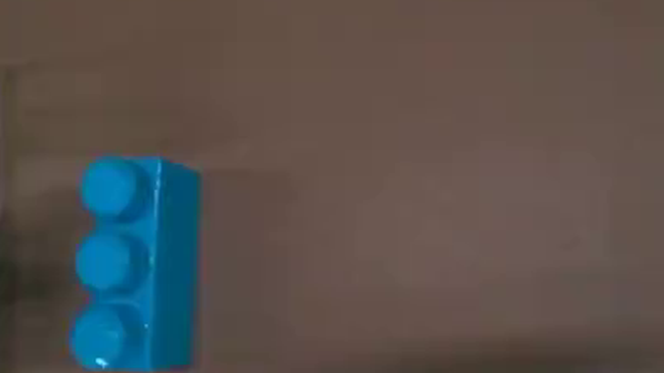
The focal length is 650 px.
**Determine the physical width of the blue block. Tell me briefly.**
roughly 2.2 in

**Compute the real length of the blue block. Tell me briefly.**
My estimate is 3.6 in.

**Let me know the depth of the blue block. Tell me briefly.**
Close to 10.9 in.

